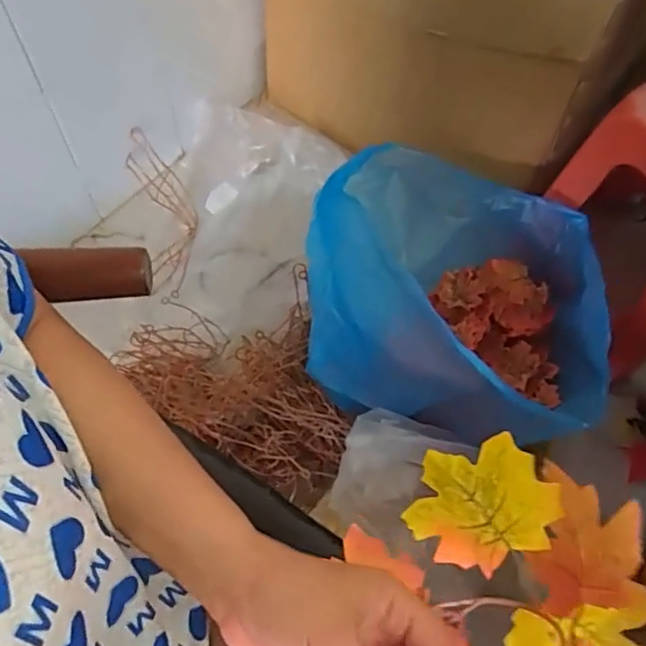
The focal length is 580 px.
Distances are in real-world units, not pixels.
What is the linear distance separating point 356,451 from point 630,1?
0.750 metres

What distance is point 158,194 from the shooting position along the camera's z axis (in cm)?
125.5

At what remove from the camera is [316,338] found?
37.33 inches

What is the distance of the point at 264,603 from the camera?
0.284 meters

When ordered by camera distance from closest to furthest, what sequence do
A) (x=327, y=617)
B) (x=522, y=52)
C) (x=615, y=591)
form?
(x=327, y=617)
(x=615, y=591)
(x=522, y=52)

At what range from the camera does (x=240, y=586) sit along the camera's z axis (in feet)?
0.956

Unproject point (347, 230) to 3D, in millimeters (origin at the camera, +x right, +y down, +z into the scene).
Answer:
(37, -140, 879)

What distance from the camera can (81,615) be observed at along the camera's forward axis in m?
0.271

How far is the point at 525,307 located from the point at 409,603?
0.874m

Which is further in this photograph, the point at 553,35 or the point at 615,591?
the point at 553,35

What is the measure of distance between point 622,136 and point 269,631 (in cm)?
89.6

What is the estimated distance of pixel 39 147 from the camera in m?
1.182

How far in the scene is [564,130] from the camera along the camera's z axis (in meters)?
1.038

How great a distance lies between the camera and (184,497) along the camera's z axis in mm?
316

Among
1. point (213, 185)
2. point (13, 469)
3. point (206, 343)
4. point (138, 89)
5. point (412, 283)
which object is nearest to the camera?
point (13, 469)

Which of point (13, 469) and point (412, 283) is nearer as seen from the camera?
point (13, 469)

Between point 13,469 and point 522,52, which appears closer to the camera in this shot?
point 13,469

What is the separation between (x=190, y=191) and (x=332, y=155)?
33.8 centimetres

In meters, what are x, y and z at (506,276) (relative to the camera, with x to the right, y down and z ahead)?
(0.334, -0.085, 1.062)

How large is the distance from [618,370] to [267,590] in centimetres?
109.8

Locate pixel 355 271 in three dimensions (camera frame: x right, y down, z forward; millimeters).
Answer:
(49, -77, 873)

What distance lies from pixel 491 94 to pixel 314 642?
3.131ft

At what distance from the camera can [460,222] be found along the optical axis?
1032mm
